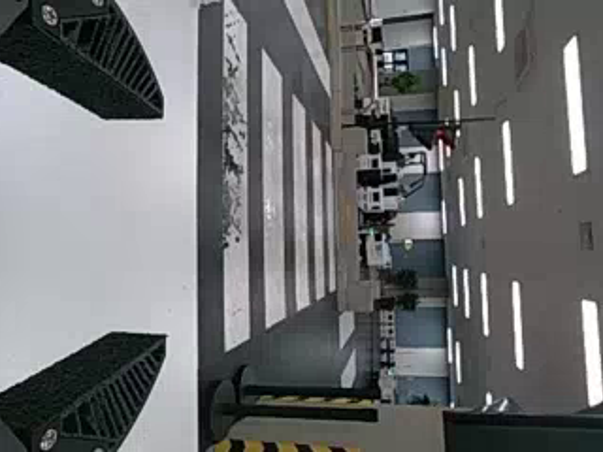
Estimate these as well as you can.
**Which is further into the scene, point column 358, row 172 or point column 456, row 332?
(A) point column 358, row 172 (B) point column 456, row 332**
B

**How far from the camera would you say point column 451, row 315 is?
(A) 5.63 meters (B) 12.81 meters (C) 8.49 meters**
B

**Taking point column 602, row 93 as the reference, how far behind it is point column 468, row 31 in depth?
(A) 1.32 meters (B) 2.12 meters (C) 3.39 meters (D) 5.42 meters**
D

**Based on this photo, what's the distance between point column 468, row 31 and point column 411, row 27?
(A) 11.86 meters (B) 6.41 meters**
B

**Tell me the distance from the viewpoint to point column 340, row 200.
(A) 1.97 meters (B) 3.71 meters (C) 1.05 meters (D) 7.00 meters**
D

